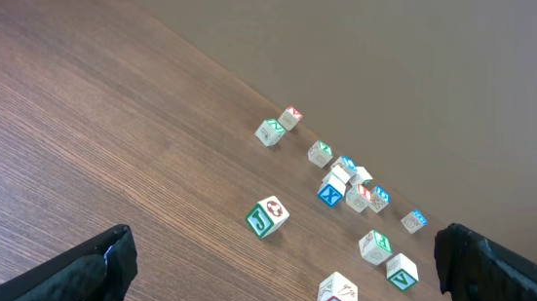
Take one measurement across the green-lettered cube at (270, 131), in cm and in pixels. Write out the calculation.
Physical span ≈ 3.9 cm
Opposite edges: (261, 141), (279, 123)
Span in pixels = sqrt((279 - 261)^2 + (141 - 123)^2) = 25 px
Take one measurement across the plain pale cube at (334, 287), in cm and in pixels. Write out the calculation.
Physical span ≈ 3.9 cm
Opposite edges: (319, 287), (357, 287)
Span in pixels = 357 - 319 = 38 px
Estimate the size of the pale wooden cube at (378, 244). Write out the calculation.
Physical span ≈ 4.2 cm
Opposite edges: (365, 258), (386, 237)
Span in pixels = sqrt((386 - 365)^2 + (258 - 237)^2) = 30 px
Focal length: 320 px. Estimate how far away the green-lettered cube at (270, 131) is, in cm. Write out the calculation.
Distance from the camera = focal length * physical span / span in pixels = 320 * 3.9 / 25 = 49.9 cm
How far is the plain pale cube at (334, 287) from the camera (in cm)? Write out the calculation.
Distance from the camera = focal length * physical span / span in pixels = 320 * 3.9 / 38 = 32.8 cm
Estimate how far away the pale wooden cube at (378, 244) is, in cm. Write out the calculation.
Distance from the camera = focal length * physical span / span in pixels = 320 * 4.2 / 30 = 44.8 cm
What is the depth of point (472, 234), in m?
0.08
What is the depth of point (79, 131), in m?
0.29
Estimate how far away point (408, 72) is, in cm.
57.1
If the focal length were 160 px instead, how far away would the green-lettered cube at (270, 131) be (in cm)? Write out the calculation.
Distance from the camera = focal length * physical span / span in pixels = 160 * 3.9 / 25 = 25.0 cm
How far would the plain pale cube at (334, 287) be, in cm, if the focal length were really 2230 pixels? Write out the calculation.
Distance from the camera = focal length * physical span / span in pixels = 2230 * 3.9 / 38 = 228.9 cm
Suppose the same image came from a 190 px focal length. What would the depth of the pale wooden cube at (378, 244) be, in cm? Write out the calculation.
Distance from the camera = focal length * physical span / span in pixels = 190 * 4.2 / 30 = 26.6 cm
